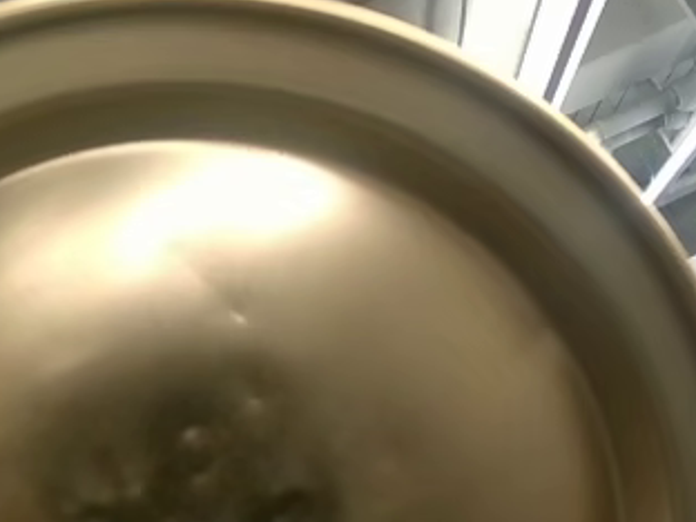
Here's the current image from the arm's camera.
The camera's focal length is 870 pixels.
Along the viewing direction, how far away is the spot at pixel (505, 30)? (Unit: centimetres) Its depth is about 252.8 cm.
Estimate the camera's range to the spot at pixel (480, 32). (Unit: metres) I'd say 2.509 m.
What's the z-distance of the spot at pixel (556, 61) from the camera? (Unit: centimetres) About 254.3 cm from the camera.
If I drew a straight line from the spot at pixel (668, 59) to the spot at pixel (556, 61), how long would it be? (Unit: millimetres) About 1617 mm.
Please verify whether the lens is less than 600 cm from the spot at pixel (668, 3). Yep
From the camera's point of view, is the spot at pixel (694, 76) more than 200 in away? Nope
